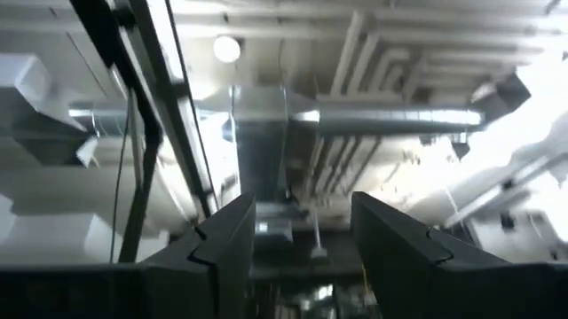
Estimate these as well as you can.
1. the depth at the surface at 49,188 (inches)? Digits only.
80.1
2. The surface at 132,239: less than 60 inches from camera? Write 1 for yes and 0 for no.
1
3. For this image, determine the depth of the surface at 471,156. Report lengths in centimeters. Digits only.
200.5
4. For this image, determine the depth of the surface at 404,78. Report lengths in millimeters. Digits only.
1470
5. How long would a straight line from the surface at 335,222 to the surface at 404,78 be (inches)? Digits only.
73.2
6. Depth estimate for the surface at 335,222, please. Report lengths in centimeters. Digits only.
298.8
